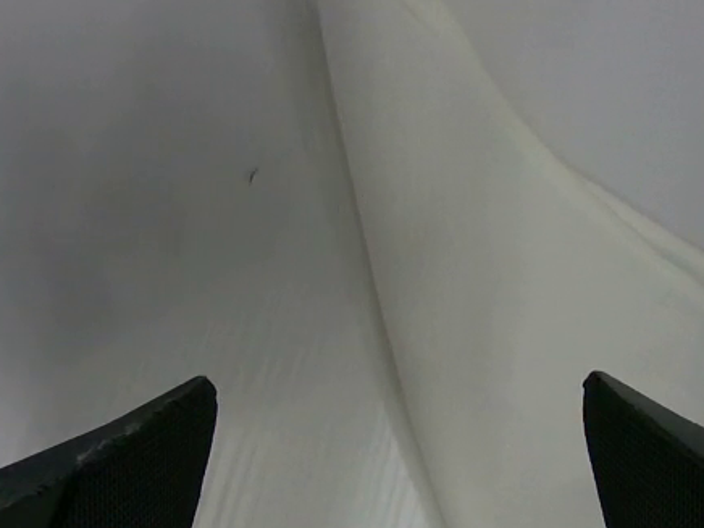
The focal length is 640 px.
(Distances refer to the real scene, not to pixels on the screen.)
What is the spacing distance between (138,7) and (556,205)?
0.497 feet

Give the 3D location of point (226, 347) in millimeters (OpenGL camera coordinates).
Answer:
(-36, -24, -183)

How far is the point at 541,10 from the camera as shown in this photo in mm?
225

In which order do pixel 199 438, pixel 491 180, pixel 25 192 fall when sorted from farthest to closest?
pixel 491 180, pixel 25 192, pixel 199 438

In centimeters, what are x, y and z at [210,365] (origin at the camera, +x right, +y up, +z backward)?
(-4.0, -2.9, -18.2)

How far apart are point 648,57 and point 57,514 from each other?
25.7 centimetres

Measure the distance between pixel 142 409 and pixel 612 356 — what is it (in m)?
0.20

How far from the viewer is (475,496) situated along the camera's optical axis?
225 millimetres

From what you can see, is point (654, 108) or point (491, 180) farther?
point (654, 108)

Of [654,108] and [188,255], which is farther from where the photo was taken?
[654,108]

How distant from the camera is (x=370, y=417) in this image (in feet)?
0.67

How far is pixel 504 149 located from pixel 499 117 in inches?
0.44

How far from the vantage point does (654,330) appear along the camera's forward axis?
0.26 m

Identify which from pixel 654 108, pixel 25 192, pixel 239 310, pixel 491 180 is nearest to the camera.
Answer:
pixel 25 192

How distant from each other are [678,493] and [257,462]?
0.13m

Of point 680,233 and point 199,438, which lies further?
point 680,233

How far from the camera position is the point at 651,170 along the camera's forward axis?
25.4 centimetres

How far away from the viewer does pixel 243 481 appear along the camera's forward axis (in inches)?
7.39

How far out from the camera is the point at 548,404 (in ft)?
0.78

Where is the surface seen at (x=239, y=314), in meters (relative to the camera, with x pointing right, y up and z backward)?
(-0.032, -0.015, -0.184)

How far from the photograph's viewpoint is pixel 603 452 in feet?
0.42

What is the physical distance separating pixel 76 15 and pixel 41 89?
2.0 cm

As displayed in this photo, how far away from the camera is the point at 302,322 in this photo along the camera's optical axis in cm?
19.3
